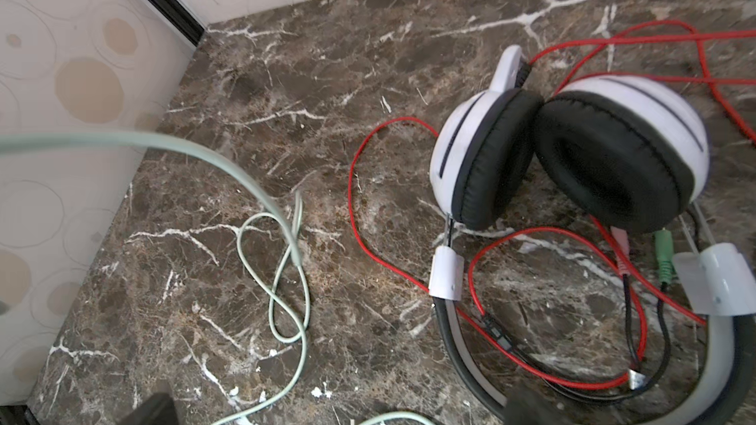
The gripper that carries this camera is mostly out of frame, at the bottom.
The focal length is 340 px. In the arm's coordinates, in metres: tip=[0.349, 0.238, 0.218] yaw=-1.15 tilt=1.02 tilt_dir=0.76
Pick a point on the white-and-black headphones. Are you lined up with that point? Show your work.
White-and-black headphones: at (618, 152)
Going straight down, the gripper lands at: (468, 400)
Error right in the picture ≈ 0.114 m
Error up in the picture ≈ 0.111 m
Picture right, in the arm's axes = (cos(yaw), sin(yaw)) = (cos(-1.15), sin(-1.15)) = (0.408, -0.913)
Picture up, in the arm's axes = (-sin(yaw), cos(yaw)) = (0.913, 0.408)
Move = error right * picture right + error up * picture up = 0.114 * (0.408, -0.913) + 0.111 * (0.913, 0.408) = (0.148, -0.059) m
New position = tip + move = (0.349, 0.238) + (0.148, -0.059) = (0.497, 0.179) m
Length of the move = sqrt(0.148^2 + (-0.059)^2) = 0.159 m
Lined up (within 0.02 m)? 0.159 >= 0.02, so no
